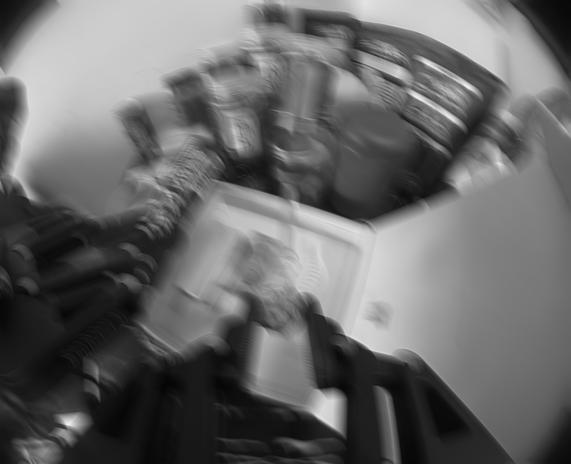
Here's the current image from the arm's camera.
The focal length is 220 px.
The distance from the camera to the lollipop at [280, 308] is 10.6 centimeters.
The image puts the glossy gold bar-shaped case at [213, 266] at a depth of 26.0 centimeters.
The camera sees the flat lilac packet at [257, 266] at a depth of 28.1 centimeters.
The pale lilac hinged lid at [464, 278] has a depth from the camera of 11.4 centimeters.
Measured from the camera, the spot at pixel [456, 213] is 14.3 centimeters away.
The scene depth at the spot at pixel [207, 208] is 29.8 centimeters.
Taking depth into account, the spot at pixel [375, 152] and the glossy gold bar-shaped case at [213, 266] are 23.0 centimeters apart.
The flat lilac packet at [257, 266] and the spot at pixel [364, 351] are 21.9 centimeters apart.
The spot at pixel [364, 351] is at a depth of 7.2 centimeters.
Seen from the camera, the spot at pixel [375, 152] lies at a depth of 21.0 centimeters.
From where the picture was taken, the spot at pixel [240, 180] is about 29.7 centimeters away.
